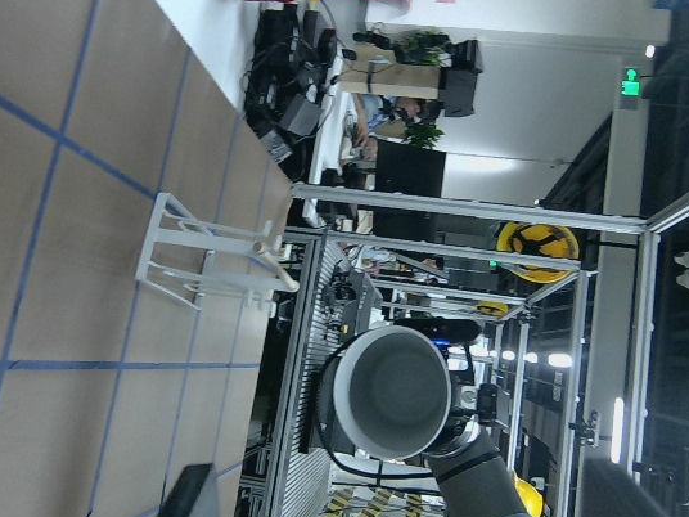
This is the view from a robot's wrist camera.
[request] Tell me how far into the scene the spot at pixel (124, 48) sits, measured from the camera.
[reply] Approx. 73.5 centimetres
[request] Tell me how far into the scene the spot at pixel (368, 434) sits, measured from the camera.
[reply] Approx. 46.1 centimetres
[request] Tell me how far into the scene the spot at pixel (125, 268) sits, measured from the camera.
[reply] Approx. 80.7 centimetres
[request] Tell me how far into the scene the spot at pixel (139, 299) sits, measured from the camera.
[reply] Approx. 85.5 centimetres
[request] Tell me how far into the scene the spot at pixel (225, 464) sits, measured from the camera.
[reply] Approx. 133.8 centimetres
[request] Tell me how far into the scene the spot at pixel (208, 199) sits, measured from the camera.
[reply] Approx. 105.7 centimetres
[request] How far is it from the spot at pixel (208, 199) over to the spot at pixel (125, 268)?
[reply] Approx. 28.1 centimetres
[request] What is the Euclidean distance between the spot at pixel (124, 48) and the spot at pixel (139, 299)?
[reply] Approx. 33.9 centimetres
